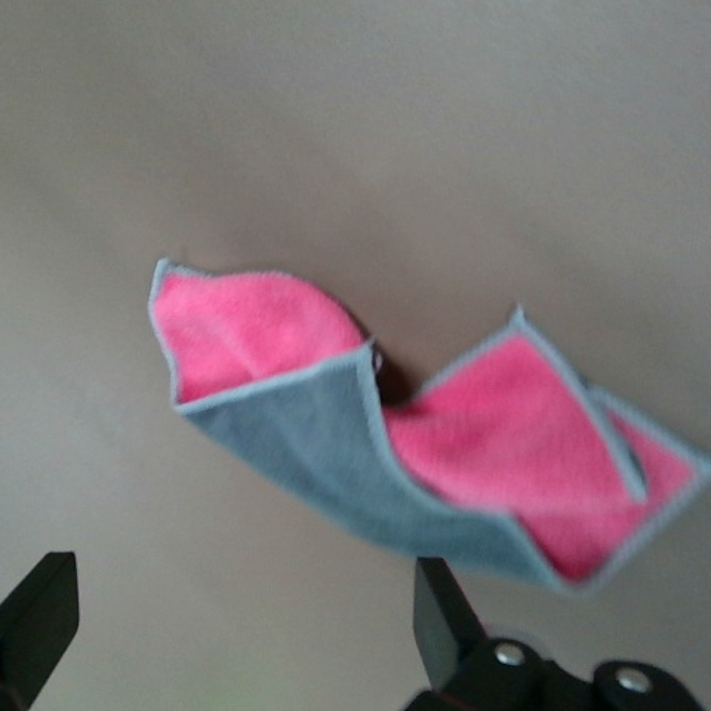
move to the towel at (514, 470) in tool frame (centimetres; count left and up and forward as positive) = -9.6, 1.1, 5.3
